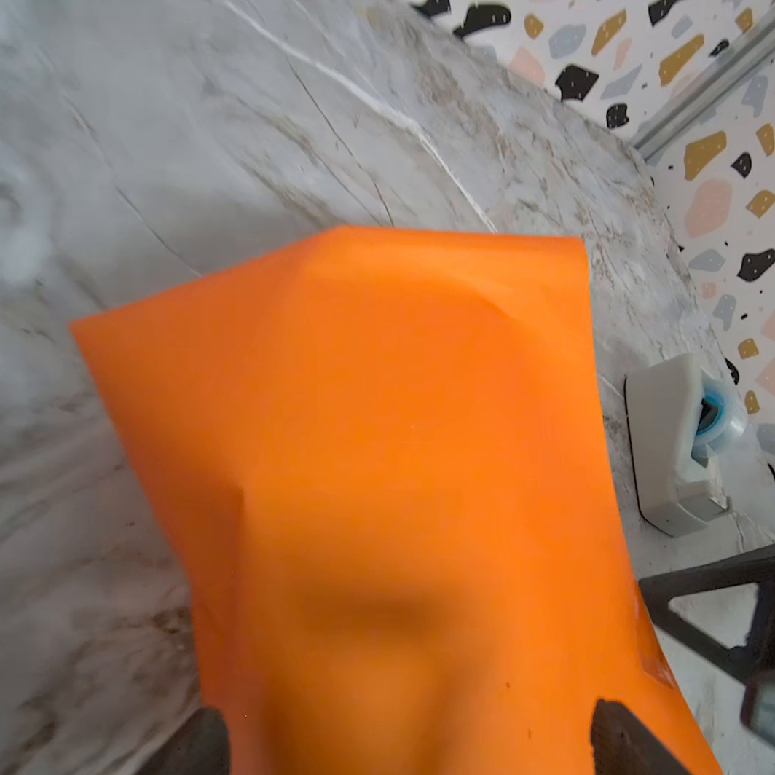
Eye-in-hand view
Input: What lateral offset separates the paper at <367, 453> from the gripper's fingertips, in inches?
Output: Left: 0.5 inches
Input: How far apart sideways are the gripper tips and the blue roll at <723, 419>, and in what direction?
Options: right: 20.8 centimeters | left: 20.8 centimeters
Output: right: 20.8 centimeters
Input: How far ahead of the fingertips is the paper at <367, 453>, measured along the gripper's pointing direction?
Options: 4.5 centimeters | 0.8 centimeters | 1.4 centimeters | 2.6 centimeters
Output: 4.5 centimeters
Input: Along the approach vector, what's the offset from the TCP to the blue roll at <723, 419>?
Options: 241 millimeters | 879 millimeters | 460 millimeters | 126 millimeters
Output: 241 millimeters
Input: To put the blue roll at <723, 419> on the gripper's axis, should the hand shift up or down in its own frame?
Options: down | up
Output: down
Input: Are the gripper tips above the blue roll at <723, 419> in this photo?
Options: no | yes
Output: no
